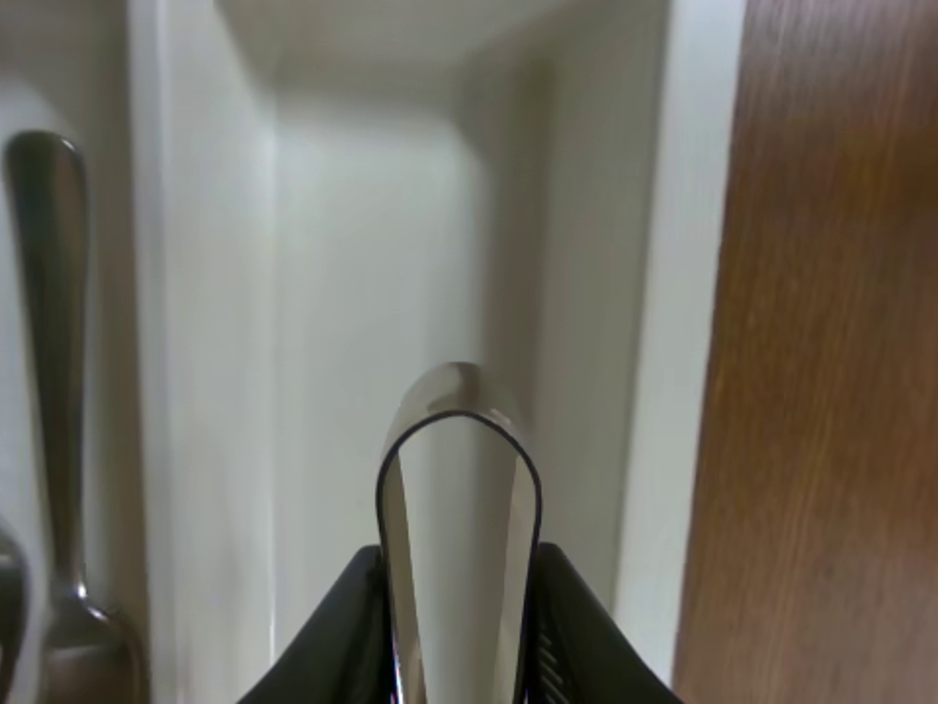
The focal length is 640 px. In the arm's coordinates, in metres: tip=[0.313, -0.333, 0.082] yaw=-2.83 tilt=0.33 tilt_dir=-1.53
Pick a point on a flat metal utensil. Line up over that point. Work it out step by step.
Flat metal utensil: pixel (454, 519)
Spot straight below the gripper: (435, 435)
Offset right in the image ≈ 0.006 m
Offset up in the image ≈ -0.025 m
Image right, in the arm's axes = (cos(yaw), sin(yaw)) = (cos(-2.83), sin(-2.83)) = (-0.952, -0.307)
Image up, in the arm's axes = (-sin(yaw), cos(yaw)) = (0.307, -0.952)
Move = offset right * image right + offset up * image up = 0.006 * (-0.952, -0.307) + (-0.025) * (0.307, -0.952) = (-0.013, 0.022) m
New position = tip + move = (0.313, -0.333) + (-0.013, 0.022) = (0.300, -0.311) m
Distance to move = sqrt((-0.013)^2 + 0.022^2) = 0.026 m
Lined up already (within 0.02 m)? 0.026 >= 0.02, so no
